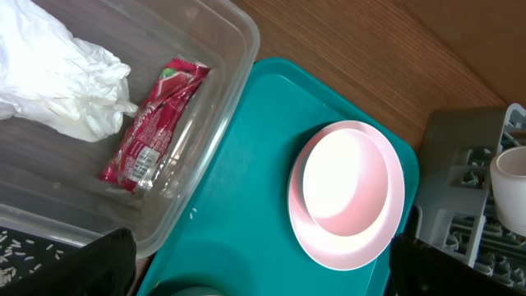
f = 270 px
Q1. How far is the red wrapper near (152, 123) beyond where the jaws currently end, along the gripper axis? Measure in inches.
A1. ~6.2 in

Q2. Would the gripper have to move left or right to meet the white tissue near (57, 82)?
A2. left

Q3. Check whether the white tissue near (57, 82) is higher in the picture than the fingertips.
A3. yes

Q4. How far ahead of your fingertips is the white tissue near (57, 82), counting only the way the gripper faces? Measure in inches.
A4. ~5.3 in

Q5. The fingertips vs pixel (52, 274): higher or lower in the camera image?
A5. higher

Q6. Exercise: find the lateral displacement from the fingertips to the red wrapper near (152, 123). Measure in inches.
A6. 4.0 in left

